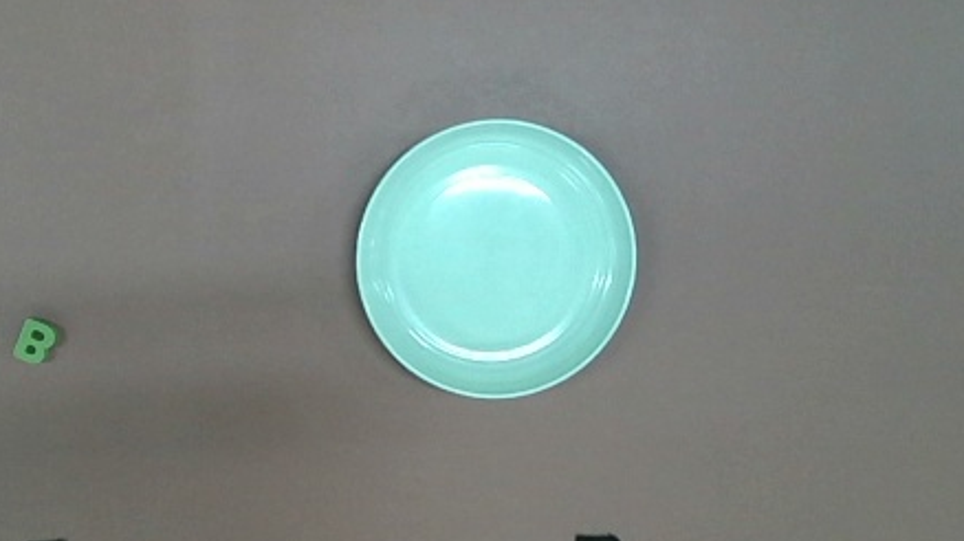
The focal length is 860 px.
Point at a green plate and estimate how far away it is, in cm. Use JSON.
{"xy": [496, 260], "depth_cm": 61.6}
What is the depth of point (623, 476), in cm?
63.6
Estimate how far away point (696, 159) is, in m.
0.616
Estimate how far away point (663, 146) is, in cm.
61.5
